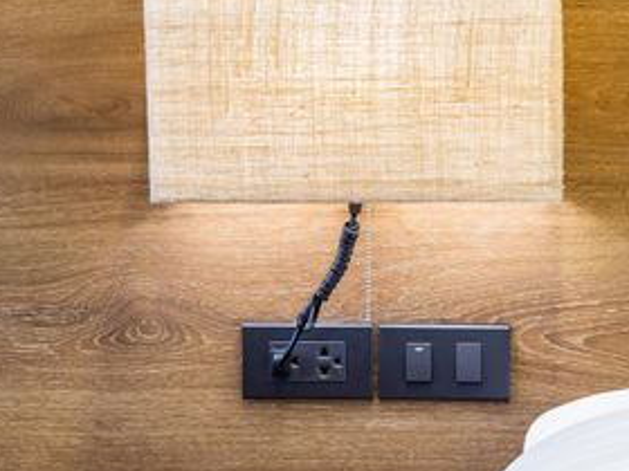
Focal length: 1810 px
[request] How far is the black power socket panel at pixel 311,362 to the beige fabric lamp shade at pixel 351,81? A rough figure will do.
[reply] ~0.3m
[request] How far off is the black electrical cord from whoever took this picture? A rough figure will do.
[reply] ~1.6m
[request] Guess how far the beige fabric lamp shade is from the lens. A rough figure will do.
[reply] ~1.6m
